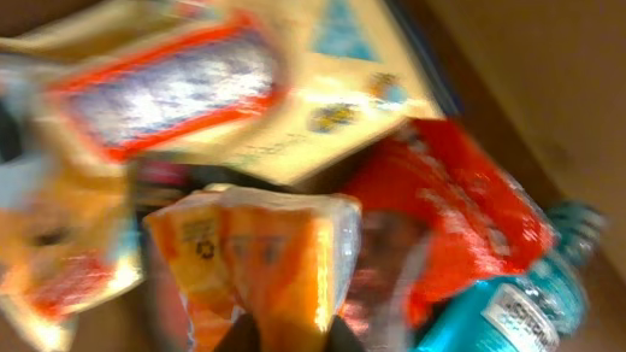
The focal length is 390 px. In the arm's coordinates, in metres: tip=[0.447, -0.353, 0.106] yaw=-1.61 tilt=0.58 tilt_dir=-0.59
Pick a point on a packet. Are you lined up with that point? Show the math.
Packet: pixel (429, 179)
Going straight down, the gripper lands at: (287, 334)
Gap right in the image ~ 0.099 m
Gap up in the image ~ 0.047 m
Image right, in the arm's axes = (cos(yaw), sin(yaw)) = (cos(-1.61), sin(-1.61)) = (-0.039, -0.999)
Image up, in the arm's axes = (-sin(yaw), cos(yaw)) = (0.999, -0.039)
Move = gap right * image right + gap up * image up = 0.099 * (-0.039, -0.999) + 0.047 * (0.999, -0.039) = (0.043, -0.101) m
New position = tip + move = (0.447, -0.353) + (0.043, -0.101) = (0.490, -0.454) m
Length of the move = sqrt(0.043**2 + (-0.101)**2) = 0.110 m
Lined up (within 0.02 m)? 0.110 >= 0.02, so no
